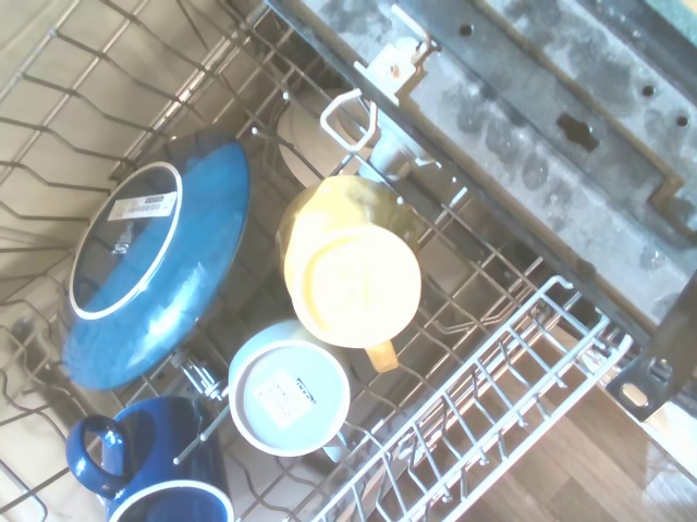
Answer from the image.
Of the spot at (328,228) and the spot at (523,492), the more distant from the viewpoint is the spot at (523,492).
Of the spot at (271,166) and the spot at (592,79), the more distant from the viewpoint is the spot at (271,166).
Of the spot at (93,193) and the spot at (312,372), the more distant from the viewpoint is the spot at (93,193).
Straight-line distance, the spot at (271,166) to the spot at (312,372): 0.199 m.
